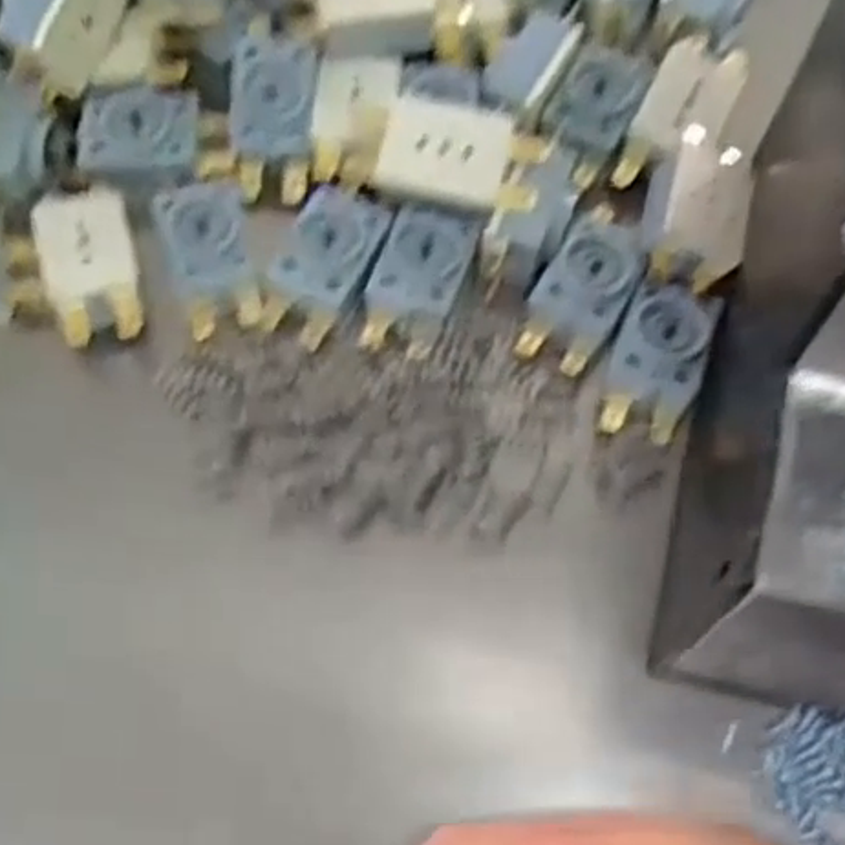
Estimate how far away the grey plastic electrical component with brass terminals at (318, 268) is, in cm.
32.1
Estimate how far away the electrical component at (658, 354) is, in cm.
31.4
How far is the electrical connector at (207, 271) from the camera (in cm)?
32.1
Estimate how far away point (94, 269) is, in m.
0.308
